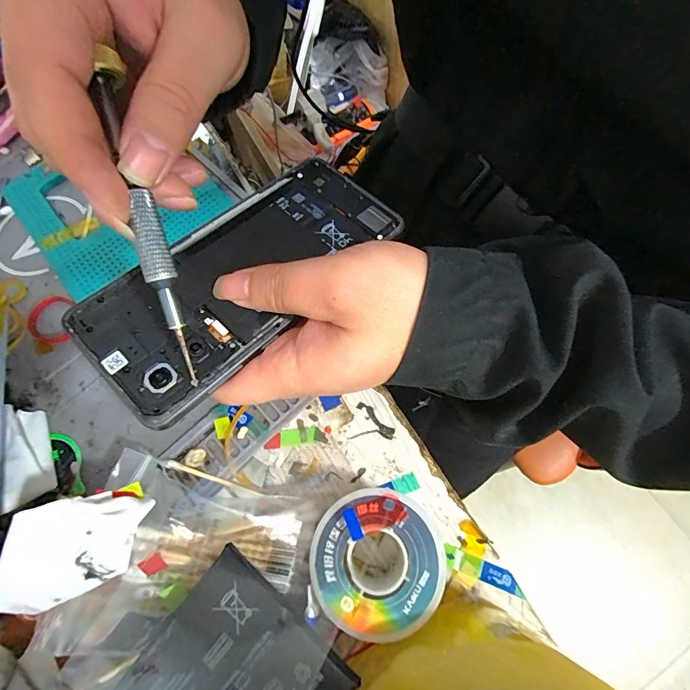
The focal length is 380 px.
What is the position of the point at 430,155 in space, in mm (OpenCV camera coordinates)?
(74, -163, 330)

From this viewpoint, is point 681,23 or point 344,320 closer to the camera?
point 344,320

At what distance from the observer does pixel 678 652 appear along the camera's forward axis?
762mm

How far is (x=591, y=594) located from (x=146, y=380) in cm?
101.5

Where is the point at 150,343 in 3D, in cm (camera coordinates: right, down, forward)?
(-8.6, -0.1, 17.2)

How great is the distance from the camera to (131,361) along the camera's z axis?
0.551 ft

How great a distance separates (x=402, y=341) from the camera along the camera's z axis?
0.498 feet

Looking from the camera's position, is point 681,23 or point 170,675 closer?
point 170,675

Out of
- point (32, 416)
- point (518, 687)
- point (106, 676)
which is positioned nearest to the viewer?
point (518, 687)

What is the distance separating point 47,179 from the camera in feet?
0.87

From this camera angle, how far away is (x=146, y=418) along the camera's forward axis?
15.7 cm

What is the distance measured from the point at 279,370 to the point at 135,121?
105 mm

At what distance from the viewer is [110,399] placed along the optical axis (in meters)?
0.21

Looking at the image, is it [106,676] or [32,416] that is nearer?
[106,676]

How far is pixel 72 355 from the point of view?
0.22 meters

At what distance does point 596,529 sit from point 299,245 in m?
0.98

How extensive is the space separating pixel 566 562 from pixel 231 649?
0.93 meters

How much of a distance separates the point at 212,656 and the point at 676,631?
42.35 inches

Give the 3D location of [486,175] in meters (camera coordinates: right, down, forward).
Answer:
(0.098, -0.118, 0.266)

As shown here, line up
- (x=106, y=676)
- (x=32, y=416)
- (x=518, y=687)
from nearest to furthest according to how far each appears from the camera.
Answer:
(x=518, y=687)
(x=106, y=676)
(x=32, y=416)

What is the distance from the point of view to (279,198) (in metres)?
0.21

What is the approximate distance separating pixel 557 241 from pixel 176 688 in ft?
0.77

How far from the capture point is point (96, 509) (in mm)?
143
